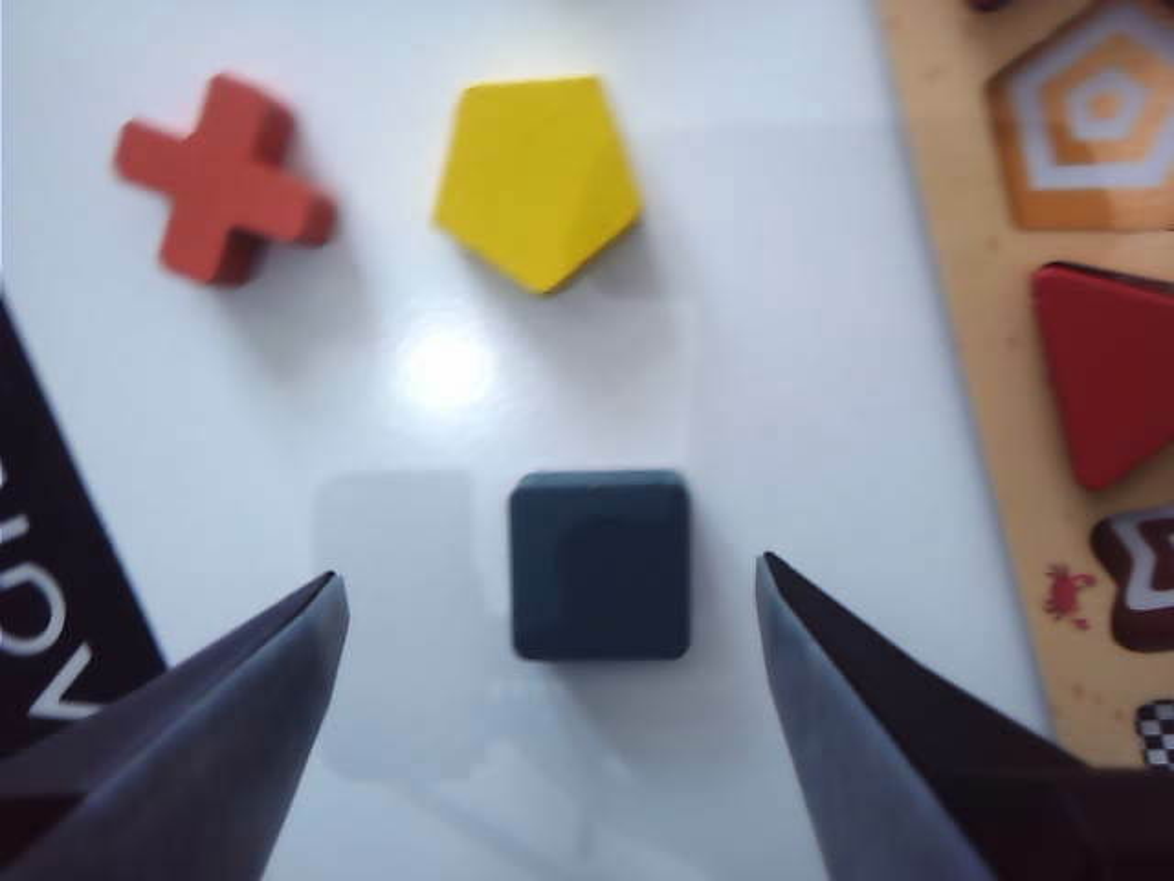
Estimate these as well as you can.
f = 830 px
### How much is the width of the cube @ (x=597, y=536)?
Maybe 3.2 centimetres.

